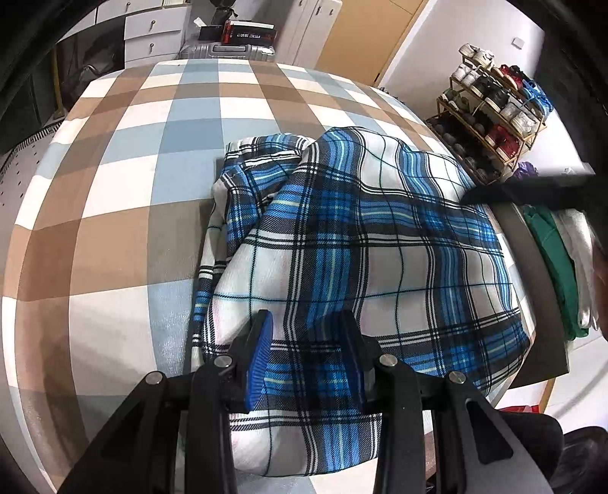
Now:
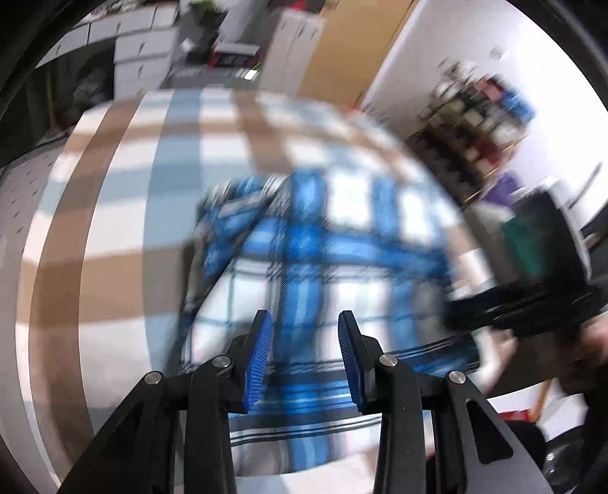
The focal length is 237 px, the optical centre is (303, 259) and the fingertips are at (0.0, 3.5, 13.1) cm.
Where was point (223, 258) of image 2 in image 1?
[245, 222]
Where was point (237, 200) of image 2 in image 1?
[262, 159]
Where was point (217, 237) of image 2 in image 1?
[239, 196]
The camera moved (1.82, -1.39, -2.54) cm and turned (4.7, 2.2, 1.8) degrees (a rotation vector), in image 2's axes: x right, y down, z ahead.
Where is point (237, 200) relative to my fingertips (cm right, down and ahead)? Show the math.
In image 1: (262, 159)
Lens distortion: too large to triangulate
Depth by eye ≈ 21.1 cm
Right of the camera ≈ -6.2 cm
Down from the camera ≈ -5.5 cm
From the fingertips = (right, down, depth) - fingertips = (-6.2, -5.5, 21.1) - (0.0, 3.5, 13.1) = (-6.2, -9.0, 8.0) cm
If I closed now, would that point be between the fingertips? no
